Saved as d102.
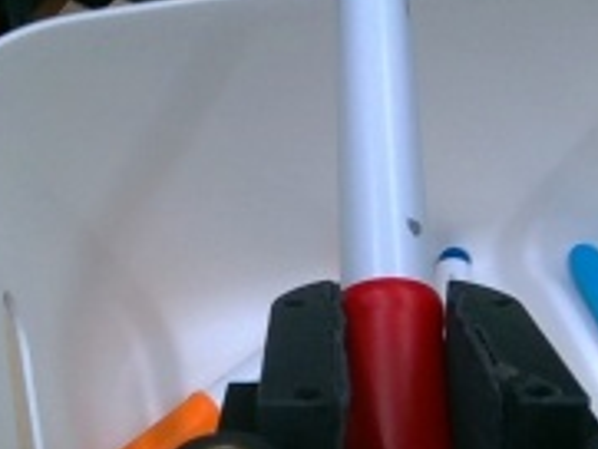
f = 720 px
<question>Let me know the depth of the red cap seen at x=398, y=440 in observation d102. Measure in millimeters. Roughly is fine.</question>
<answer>85 millimetres</answer>
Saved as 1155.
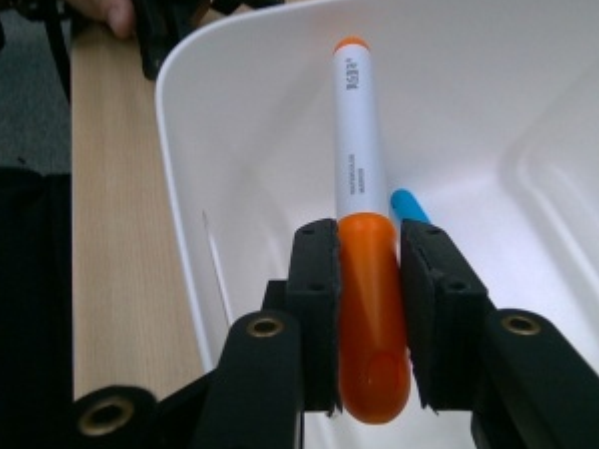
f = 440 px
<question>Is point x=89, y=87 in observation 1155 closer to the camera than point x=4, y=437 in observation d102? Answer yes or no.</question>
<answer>No</answer>
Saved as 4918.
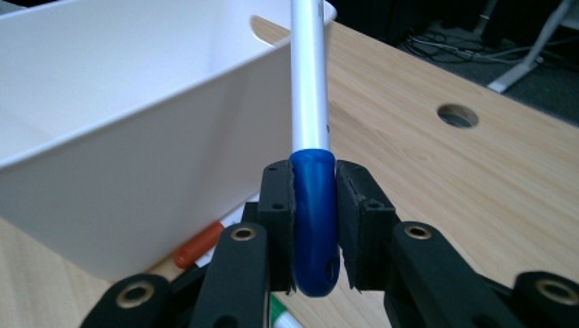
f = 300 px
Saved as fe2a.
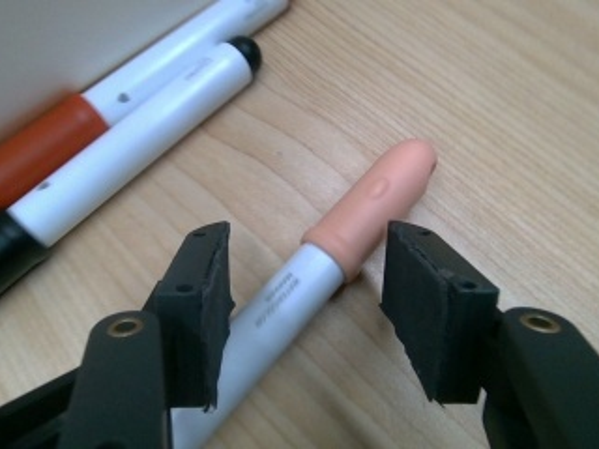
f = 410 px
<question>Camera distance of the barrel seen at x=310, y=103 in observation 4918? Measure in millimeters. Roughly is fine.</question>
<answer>105 millimetres</answer>
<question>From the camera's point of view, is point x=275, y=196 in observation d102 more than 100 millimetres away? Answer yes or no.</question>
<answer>Yes</answer>
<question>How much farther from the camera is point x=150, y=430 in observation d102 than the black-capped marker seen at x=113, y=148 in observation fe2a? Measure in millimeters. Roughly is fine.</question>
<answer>147 millimetres</answer>
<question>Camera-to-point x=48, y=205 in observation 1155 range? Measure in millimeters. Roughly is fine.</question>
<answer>366 millimetres</answer>
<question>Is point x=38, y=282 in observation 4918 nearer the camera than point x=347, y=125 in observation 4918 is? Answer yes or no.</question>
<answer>Yes</answer>
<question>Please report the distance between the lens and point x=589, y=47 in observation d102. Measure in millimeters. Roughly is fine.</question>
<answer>254 millimetres</answer>
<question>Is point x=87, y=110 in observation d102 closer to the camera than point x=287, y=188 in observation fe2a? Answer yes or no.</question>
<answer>No</answer>
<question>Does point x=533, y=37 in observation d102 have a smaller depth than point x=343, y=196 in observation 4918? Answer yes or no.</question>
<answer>No</answer>
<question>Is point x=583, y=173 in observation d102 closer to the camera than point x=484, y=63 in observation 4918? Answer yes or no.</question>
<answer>Yes</answer>
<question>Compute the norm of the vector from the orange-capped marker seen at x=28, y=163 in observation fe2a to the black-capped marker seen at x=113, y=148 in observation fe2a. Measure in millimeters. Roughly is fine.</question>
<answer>23 millimetres</answer>
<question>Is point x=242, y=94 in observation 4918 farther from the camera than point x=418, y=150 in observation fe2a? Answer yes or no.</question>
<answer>Yes</answer>
